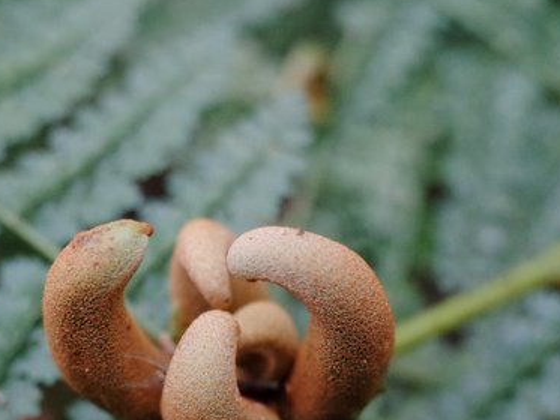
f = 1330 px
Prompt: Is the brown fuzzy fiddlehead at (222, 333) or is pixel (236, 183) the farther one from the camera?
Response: Pixel (236, 183) sits farther back.

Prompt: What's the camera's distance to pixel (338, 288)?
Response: 14.8 cm or so.

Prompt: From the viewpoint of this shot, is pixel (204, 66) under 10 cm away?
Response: nope

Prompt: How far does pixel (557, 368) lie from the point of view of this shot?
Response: 20.8 cm, roughly.

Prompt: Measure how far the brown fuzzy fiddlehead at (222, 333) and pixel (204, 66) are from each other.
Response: Best guess: 6.9 cm.

